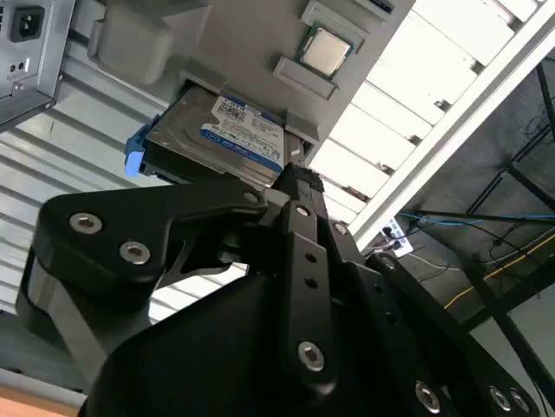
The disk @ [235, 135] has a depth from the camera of 9 in.
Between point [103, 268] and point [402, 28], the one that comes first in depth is point [103, 268].
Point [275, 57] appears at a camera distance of 11 in.
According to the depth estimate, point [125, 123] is 13 in from the camera.
